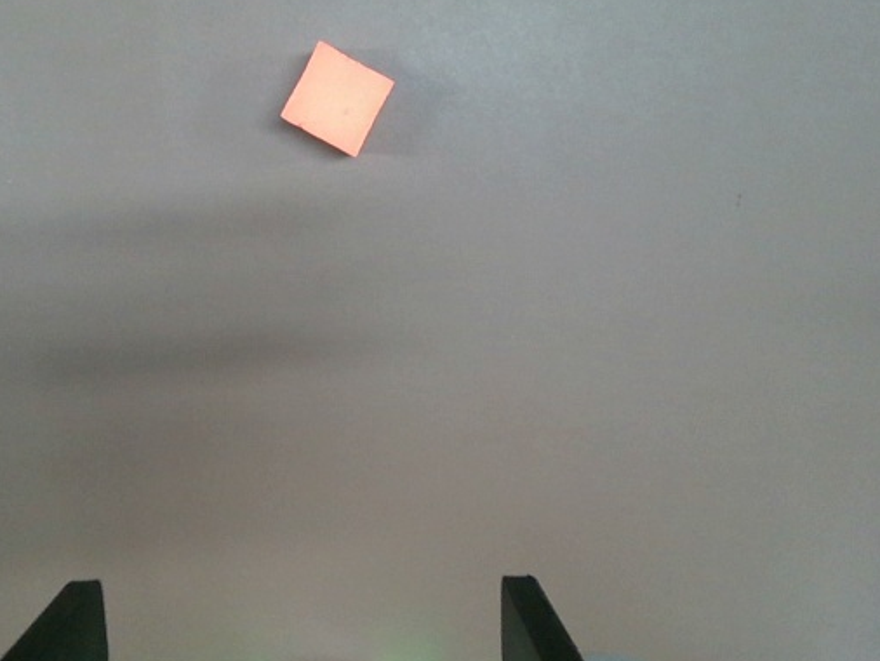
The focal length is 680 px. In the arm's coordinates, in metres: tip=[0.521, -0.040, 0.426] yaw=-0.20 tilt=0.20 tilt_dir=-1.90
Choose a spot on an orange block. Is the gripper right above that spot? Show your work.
Orange block: at (338, 96)
Going straight down, the gripper lands at: (342, 258)
Gap right in the image: about 0.001 m
Gap up in the image: about 0.128 m
Image right, in the arm's axes = (cos(yaw), sin(yaw)) = (cos(-0.20), sin(-0.20)) = (0.980, -0.199)
Image up, in the arm's axes = (-sin(yaw), cos(yaw)) = (0.199, 0.980)
Move = gap right * image right + gap up * image up = 0.001 * (0.980, -0.199) + 0.128 * (0.199, 0.980) = (0.026, 0.125) m
New position = tip + move = (0.521, -0.040) + (0.026, 0.125) = (0.547, 0.085) m
Length of the move = sqrt(0.026^2 + 0.125^2) = 0.128 m
Lined up (within 0.02 m)? 0.128 >= 0.02, so no
